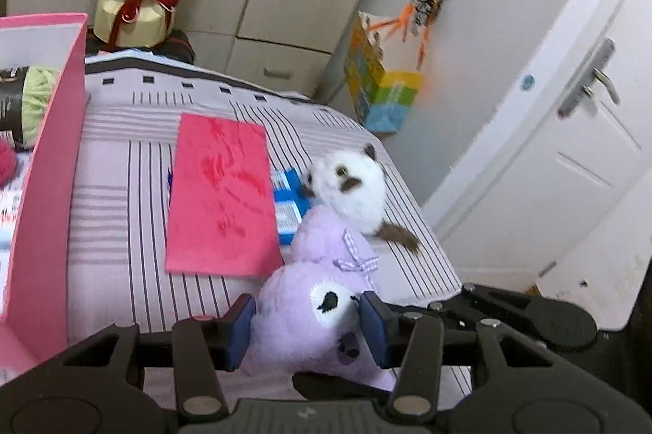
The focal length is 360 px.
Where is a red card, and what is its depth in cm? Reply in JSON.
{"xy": [222, 226], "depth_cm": 27.0}
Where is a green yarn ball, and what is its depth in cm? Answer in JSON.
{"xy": [32, 107], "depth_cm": 22.2}
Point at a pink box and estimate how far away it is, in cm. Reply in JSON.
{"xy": [14, 338], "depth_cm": 9.4}
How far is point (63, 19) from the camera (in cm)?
22.9
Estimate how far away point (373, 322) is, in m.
0.124
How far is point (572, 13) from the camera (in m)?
0.435
